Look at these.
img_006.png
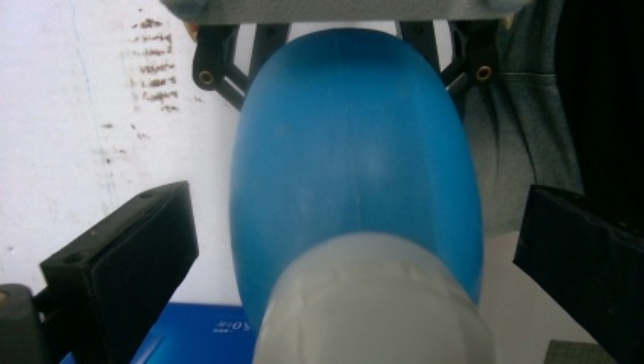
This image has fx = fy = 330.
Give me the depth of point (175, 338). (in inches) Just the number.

11.4

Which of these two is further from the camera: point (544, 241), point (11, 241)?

point (11, 241)

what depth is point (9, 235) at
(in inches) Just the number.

12.6

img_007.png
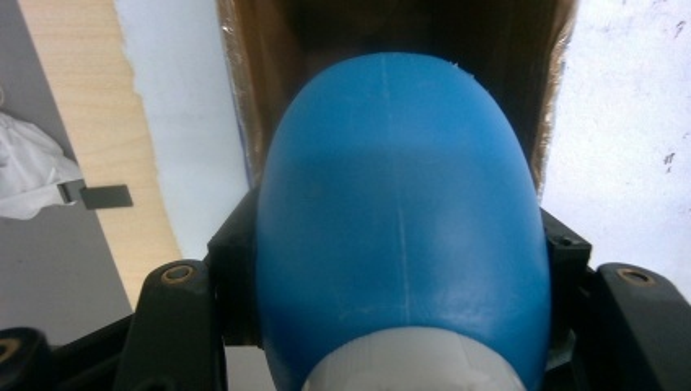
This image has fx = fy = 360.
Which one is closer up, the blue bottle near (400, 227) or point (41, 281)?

blue bottle near (400, 227)

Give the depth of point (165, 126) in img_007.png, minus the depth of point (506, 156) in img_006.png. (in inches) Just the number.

-3.9

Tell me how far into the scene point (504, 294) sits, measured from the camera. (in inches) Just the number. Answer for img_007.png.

2.6

